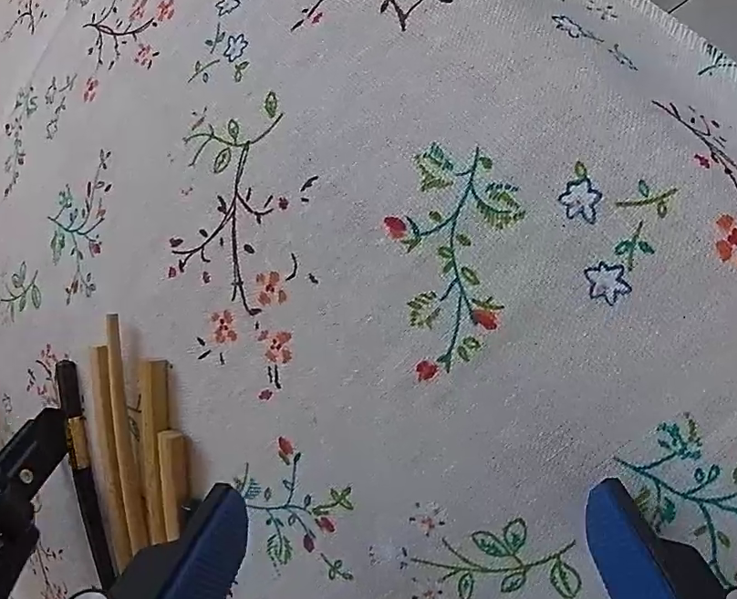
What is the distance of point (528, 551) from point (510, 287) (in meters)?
0.061

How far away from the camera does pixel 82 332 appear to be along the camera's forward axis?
19.1cm

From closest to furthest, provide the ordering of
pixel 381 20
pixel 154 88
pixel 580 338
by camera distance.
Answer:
pixel 580 338 → pixel 381 20 → pixel 154 88

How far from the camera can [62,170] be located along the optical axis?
0.198m

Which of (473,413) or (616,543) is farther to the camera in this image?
(473,413)

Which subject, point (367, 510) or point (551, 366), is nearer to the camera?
point (551, 366)

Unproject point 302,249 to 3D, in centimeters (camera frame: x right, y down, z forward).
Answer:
(-1.7, -1.3, 14.4)

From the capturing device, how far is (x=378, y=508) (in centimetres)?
13.5

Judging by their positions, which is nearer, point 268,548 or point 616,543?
point 616,543

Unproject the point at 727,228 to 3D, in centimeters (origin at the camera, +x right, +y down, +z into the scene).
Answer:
(7.3, -1.6, 9.8)

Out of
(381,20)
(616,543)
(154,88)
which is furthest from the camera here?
(154,88)

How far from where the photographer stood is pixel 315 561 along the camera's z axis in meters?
0.145

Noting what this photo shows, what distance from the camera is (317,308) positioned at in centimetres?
14.2

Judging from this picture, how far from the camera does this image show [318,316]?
142 millimetres

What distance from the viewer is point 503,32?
0.119m

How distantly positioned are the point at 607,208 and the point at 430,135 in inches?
1.75

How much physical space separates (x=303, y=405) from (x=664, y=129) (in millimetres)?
111

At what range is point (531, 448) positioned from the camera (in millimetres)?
118

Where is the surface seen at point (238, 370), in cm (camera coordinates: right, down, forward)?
(-3.7, 2.0, 15.5)

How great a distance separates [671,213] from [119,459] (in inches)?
7.01

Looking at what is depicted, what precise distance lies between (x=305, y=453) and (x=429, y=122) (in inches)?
3.54

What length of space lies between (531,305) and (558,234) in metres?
0.017

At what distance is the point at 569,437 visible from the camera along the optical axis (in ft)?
0.373
